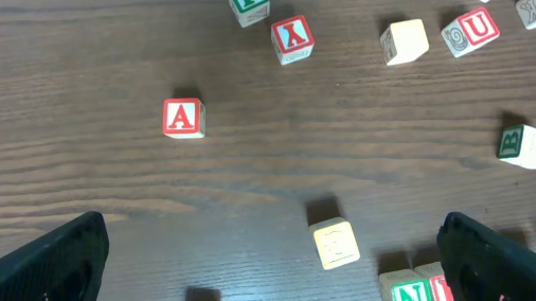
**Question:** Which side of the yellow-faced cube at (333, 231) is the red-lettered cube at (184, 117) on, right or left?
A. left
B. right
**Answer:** A

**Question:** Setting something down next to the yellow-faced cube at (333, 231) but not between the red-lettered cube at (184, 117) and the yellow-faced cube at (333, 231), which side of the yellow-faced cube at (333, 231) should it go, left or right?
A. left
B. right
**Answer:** B

